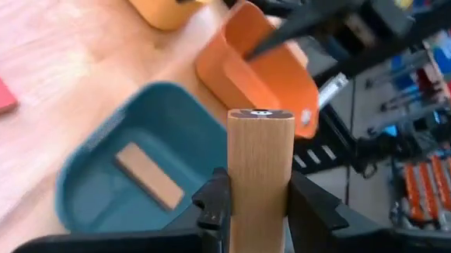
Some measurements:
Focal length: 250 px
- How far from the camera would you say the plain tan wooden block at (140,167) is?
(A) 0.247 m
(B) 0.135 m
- A
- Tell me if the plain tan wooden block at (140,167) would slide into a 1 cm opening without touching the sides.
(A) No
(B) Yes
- A
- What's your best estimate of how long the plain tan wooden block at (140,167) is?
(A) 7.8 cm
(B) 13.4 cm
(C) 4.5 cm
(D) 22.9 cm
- A
